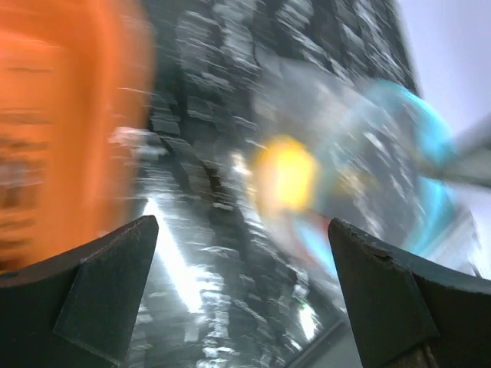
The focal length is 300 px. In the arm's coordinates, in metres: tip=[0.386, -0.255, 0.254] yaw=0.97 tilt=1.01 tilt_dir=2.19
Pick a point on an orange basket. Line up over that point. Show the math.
Orange basket: at (77, 57)
Going straight down, the gripper lands at: (148, 211)
Offset right in the image ≈ -0.081 m
Offset up in the image ≈ 0.166 m
Image right, in the arm's axes = (cos(yaw), sin(yaw)) = (cos(0.97), sin(0.97)) = (0.565, 0.825)
Image up, in the arm's axes = (-sin(yaw), cos(yaw)) = (-0.825, 0.565)
Move = offset right * image right + offset up * image up = -0.081 * (0.565, 0.825) + 0.166 * (-0.825, 0.565) = (-0.183, 0.027) m
New position = tip + move = (0.386, -0.255) + (-0.183, 0.027) = (0.203, -0.228) m
Distance to move = sqrt((-0.183)^2 + 0.027^2) = 0.185 m
Lined up to begin with (within 0.02 m)? 0.185 >= 0.02, so no
